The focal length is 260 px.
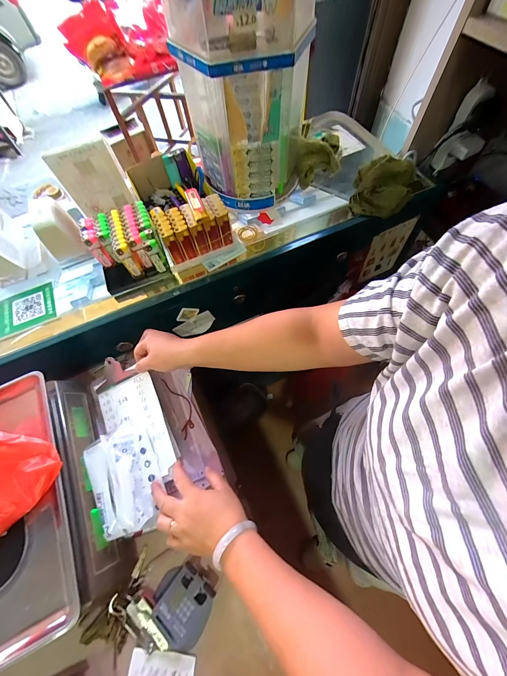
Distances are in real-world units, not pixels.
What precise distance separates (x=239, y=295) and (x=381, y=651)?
0.516 m

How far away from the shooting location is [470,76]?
0.525m

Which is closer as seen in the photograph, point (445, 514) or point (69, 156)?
point (445, 514)

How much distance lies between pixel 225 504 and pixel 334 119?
0.968 m

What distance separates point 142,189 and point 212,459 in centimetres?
56.4

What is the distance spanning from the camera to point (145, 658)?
35.8 centimetres

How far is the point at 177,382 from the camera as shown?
514mm

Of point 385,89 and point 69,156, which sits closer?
point 69,156

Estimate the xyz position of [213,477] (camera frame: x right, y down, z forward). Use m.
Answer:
(-0.057, 0.201, 0.383)

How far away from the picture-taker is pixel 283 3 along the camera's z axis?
318 millimetres

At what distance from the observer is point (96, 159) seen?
1.531ft

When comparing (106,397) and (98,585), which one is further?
(106,397)

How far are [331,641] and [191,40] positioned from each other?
28.07 inches

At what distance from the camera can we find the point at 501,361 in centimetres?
17.1

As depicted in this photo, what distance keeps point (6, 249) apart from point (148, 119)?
2324 mm

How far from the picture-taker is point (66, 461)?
0.393 metres

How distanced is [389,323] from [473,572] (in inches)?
7.09

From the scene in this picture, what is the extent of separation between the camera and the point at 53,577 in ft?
1.075

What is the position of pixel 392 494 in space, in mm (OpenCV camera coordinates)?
(118, 132, 225)

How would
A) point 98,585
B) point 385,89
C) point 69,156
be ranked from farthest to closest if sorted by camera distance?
point 385,89, point 69,156, point 98,585

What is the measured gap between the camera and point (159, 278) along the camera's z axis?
50.6 cm

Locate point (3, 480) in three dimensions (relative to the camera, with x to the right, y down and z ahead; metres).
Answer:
(-0.313, 0.178, 0.332)

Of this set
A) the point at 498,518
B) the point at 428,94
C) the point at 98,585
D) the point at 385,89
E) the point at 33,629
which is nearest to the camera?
the point at 498,518
